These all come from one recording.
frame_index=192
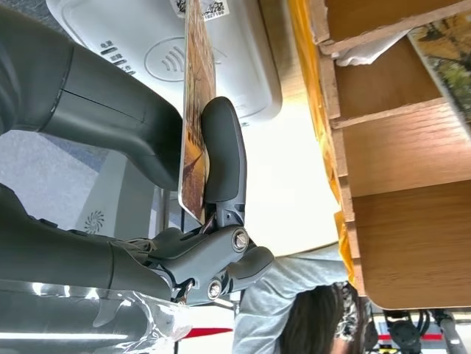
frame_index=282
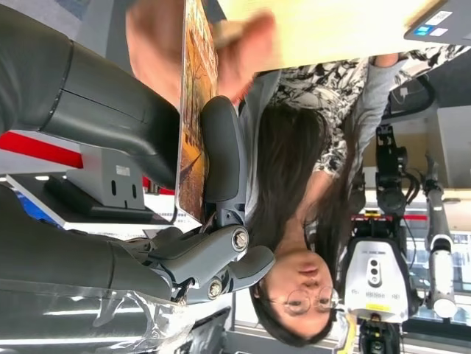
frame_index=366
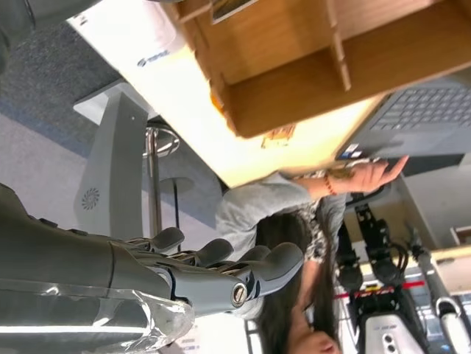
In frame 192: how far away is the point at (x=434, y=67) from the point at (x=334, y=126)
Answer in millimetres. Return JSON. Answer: {"answer_mm": 32}
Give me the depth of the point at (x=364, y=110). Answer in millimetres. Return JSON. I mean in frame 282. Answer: {"answer_mm": 874}
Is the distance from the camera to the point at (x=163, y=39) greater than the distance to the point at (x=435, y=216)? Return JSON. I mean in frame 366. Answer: {"answer": false}
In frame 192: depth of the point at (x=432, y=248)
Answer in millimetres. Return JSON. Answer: {"answer_mm": 173}
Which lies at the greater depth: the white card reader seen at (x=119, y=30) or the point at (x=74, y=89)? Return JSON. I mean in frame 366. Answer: {"answer": "point at (x=74, y=89)"}
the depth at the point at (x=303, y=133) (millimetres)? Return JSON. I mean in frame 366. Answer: {"answer_mm": 578}
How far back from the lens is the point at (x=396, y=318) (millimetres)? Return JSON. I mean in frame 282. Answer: {"answer_mm": 1704}
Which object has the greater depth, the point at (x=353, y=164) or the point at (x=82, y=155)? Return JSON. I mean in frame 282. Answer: {"answer": "point at (x=82, y=155)"}
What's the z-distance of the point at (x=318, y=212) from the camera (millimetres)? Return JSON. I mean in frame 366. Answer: {"answer_mm": 1036}
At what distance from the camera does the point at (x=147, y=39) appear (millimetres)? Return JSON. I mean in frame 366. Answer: {"answer_mm": 307}
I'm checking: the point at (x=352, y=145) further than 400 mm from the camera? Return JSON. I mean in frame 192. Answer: {"answer": false}
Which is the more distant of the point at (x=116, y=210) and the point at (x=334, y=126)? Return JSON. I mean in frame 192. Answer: {"answer": "point at (x=116, y=210)"}
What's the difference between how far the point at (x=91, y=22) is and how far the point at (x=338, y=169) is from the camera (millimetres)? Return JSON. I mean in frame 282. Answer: {"answer_mm": 289}
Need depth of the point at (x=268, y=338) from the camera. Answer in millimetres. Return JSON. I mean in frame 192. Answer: {"answer_mm": 694}
